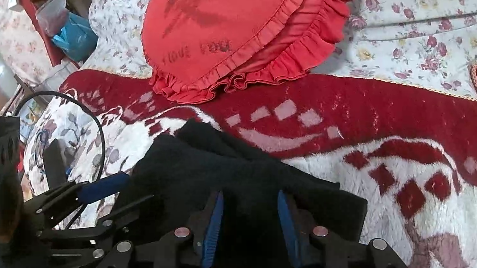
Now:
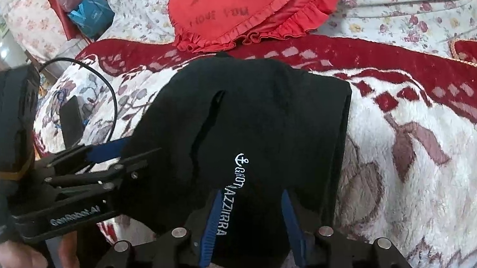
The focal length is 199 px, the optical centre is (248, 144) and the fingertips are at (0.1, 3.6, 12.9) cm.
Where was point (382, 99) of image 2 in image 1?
[405, 193]
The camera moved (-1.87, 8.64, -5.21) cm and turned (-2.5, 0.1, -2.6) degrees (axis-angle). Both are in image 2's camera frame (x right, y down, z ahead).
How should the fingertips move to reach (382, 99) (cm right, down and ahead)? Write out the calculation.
Match in image 1: (405, 193)
Lens distortion: too large to triangulate
Estimated depth ≈ 16.7 cm
Right of the camera ≈ 13.9 cm
Down from the camera ≈ -4.7 cm
From the fingertips = (right, down, depth) - fingertips = (13.9, -4.7, 16.7) - (0.1, 3.6, 12.9) = (13.8, -8.3, 3.8) cm
Between the fingers? no
